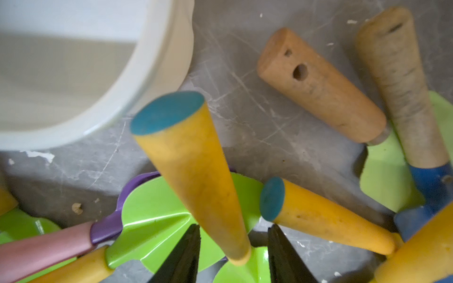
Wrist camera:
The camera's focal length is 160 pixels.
Q: Looking down the gripper's axis, how far ahead of the tips is the wooden shovel handle at [293, 69]?
A: That'd be 14 mm.
Q: Where does the wooden shovel handle at [293, 69] sit, left or right, with respect to the gripper?
A: That's right.
Q: Find the gripper displacement, left-right and up-down in the camera view, that aligns it with the yellow handle at [87, 270].
A: That's 80 mm left and 12 mm down.
Q: Which way and how far, horizontally and vertically, to line the fingers up with the pink handle at [49, 245]?
A: Translate 105 mm left and 3 mm down.
Q: wrist view, how much up or down to line the jaws with the wooden shovel handle at [293, 69]?
A: Nudge it 83 mm up.
